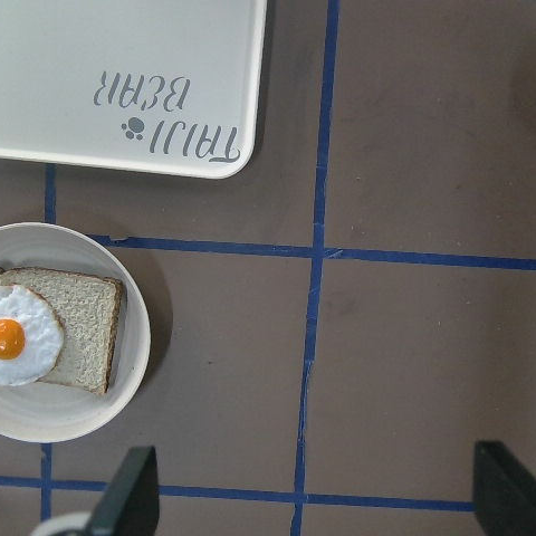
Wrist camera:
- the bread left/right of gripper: Left
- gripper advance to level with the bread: 30.1cm
